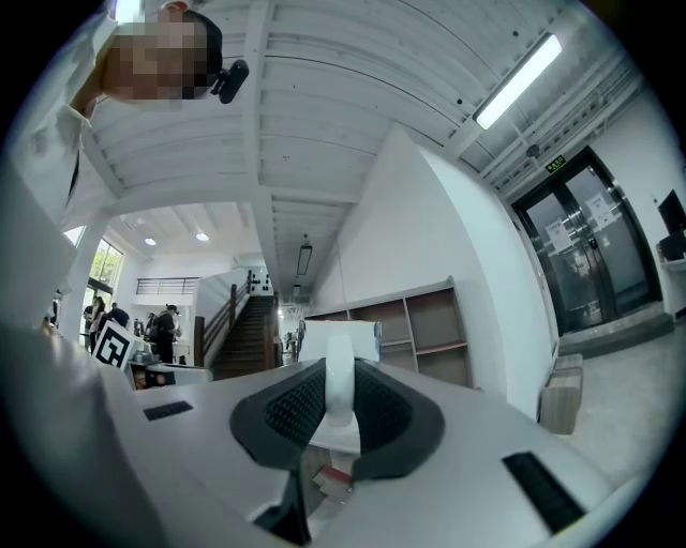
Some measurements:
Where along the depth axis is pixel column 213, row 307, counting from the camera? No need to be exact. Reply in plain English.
10 feet or so.
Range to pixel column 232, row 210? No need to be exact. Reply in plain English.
Maybe 9 feet.
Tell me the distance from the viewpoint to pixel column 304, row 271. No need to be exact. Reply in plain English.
That's 11 feet.
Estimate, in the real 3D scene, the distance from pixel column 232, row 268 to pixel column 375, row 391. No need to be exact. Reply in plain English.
Somewhere around 18 feet.
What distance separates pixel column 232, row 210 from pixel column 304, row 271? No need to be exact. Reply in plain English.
Roughly 7 feet.
